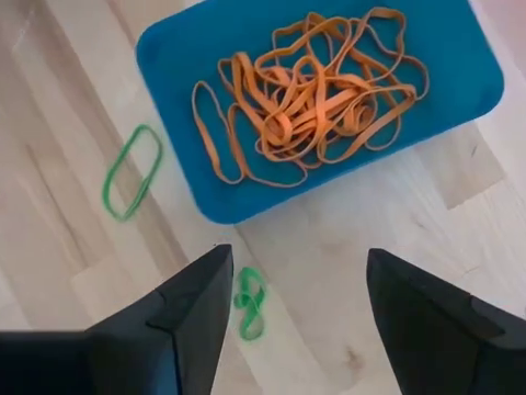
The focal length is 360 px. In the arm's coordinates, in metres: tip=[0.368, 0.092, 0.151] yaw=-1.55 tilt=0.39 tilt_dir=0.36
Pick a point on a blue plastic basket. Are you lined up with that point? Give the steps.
Blue plastic basket: pixel (220, 27)
Going straight down, the gripper lands at: (313, 227)
Offset right in the image ≈ -0.059 m
Offset up in the image ≈ 0.131 m
Image right, in the arm's axes = (cos(yaw), sin(yaw)) = (cos(-1.55), sin(-1.55)) = (0.021, -1.000)
Image up, in the arm's axes = (-sin(yaw), cos(yaw)) = (1.000, 0.021)
Move = offset right · image right + offset up · image up = -0.059 · (0.021, -1.000) + 0.131 · (1.000, 0.021) = (0.130, 0.062) m
Goal = tip + move = (0.368, 0.092) + (0.130, 0.062) = (0.498, 0.154) m
Length of the move = √(0.130² + 0.062²) = 0.144 m
Lined up (within 0.02 m)? 0.144 ≥ 0.02, so no
